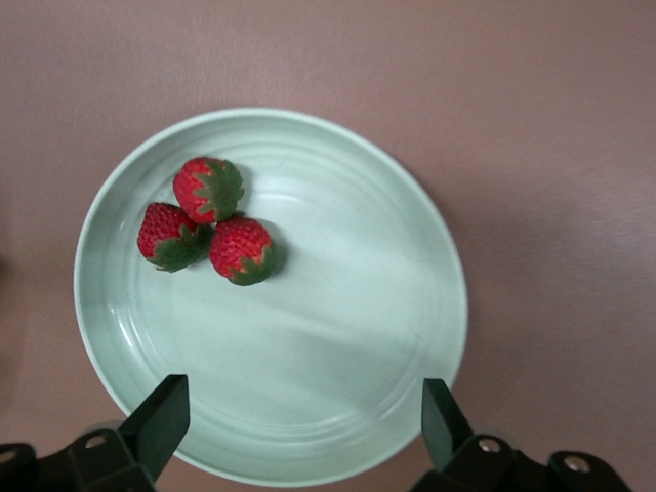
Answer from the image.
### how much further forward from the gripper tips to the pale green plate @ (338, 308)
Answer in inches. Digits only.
2.1

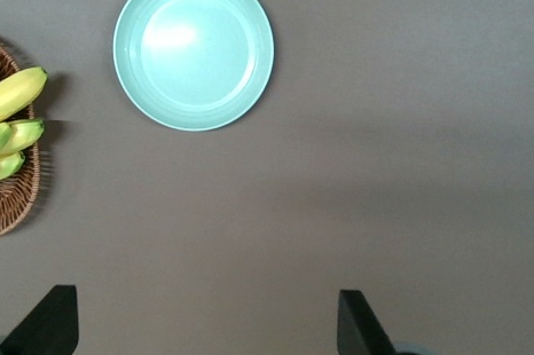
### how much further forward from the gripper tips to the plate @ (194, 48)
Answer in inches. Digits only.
16.4

